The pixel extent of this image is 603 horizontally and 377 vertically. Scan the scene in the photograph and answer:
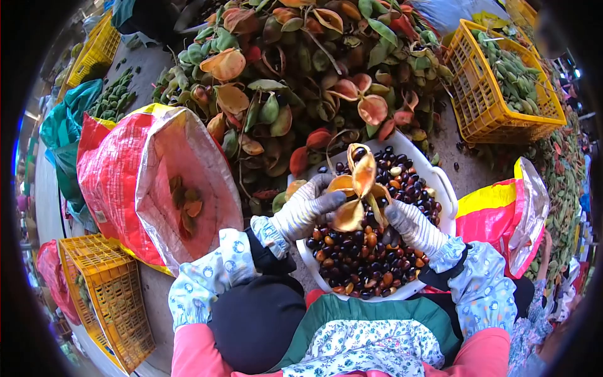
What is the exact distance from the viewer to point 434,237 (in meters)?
0.253

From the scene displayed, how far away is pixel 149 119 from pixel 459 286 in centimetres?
80.5

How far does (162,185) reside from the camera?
0.373 m

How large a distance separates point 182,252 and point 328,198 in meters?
0.350

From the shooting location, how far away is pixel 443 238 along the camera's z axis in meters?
0.252

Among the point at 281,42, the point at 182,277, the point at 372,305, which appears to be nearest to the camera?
the point at 182,277

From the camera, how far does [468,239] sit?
1.230 ft

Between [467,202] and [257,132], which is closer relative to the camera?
[257,132]

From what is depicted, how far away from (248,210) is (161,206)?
0.802 feet

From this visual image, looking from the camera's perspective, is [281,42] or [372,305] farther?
[281,42]

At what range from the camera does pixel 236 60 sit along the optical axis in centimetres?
31.2

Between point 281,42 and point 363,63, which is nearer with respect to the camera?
point 281,42

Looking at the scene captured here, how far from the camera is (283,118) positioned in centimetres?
41.0

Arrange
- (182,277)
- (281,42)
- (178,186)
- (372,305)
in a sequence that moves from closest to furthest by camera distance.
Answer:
1. (182,277)
2. (372,305)
3. (281,42)
4. (178,186)

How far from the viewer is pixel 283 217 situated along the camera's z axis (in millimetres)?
278

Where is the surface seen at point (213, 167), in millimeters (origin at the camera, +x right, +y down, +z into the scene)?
(-221, -50, 401)

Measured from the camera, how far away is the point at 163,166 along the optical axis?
0.366m

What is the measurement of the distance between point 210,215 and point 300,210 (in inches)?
14.13

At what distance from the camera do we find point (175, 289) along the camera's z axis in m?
0.216

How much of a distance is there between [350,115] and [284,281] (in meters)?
0.453

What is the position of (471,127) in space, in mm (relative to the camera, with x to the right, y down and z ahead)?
(606, -233, 509)

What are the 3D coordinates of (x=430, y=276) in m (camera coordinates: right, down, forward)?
(0.213, 0.154, 0.269)

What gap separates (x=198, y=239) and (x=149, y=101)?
625 mm
